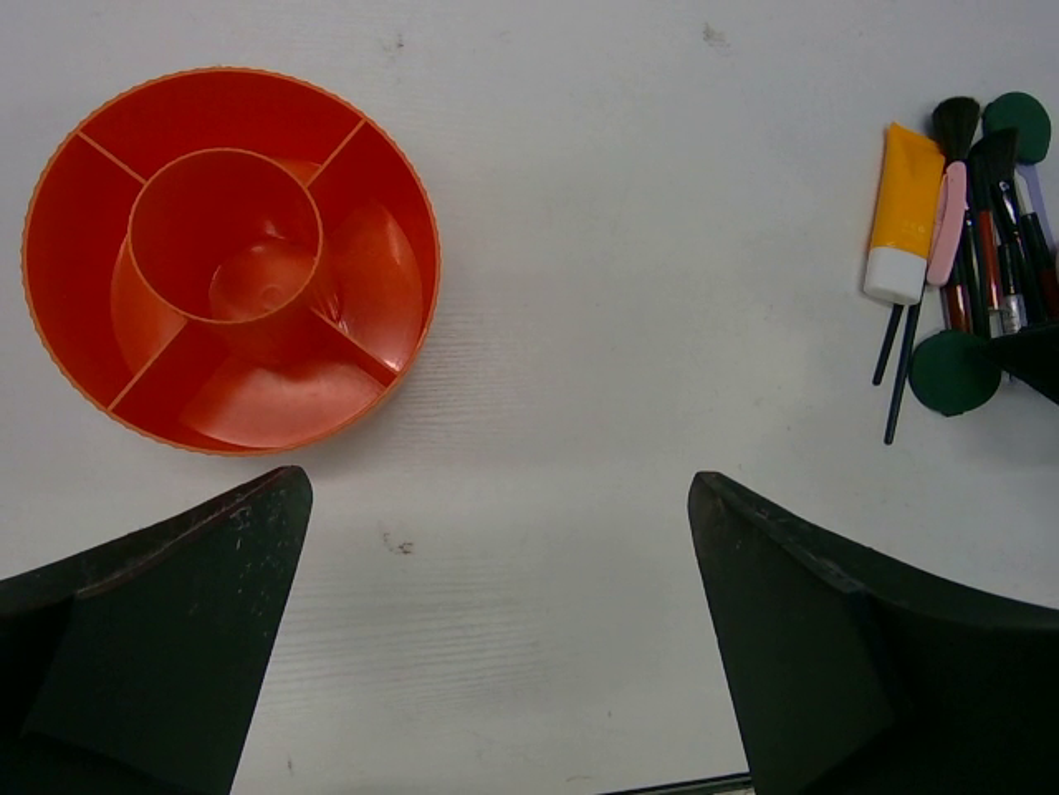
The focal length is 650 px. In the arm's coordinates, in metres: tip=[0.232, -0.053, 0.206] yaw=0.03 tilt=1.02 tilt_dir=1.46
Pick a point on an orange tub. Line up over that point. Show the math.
Orange tub: pixel (234, 255)
Spot straight below the gripper: (429, 483)
Offset right in the image ≈ -0.094 m
Offset up in the image ≈ 0.103 m
Image right, in the arm's axes = (cos(yaw), sin(yaw)) = (cos(0.03), sin(0.03)) = (1.000, 0.030)
Image up, in the arm's axes = (-sin(yaw), cos(yaw)) = (-0.030, 1.000)
Move = offset right × image right + offset up × image up = -0.094 × (1.000, 0.030) + 0.103 × (-0.030, 1.000) = (-0.097, 0.100) m
Target = tip + move = (0.232, -0.053) + (-0.097, 0.100) = (0.135, 0.047) m
Distance to move = √((-0.097)² + 0.100²) = 0.139 m
Already lined up (within 0.02 m)? 0.139 ≥ 0.02, so no
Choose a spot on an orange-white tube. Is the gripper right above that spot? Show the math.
Orange-white tube: pixel (914, 164)
Spot straight below the gripper: (429, 483)
Offset right in the image ≈ 0.296 m
Offset up in the image ≈ 0.199 m
Image right, in the arm's axes = (cos(yaw), sin(yaw)) = (cos(0.03), sin(0.03)) = (1.000, 0.030)
Image up, in the arm's axes = (-sin(yaw), cos(yaw)) = (-0.030, 1.000)
Move = offset right × image right + offset up × image up = 0.296 × (1.000, 0.030) + 0.199 × (-0.030, 1.000) = (0.290, 0.208) m
Target = tip + move = (0.232, -0.053) + (0.290, 0.208) = (0.522, 0.155) m
Distance to move = √(0.290² + 0.208²) = 0.357 m
Lined up (within 0.02 m)? 0.357 ≥ 0.02, so no
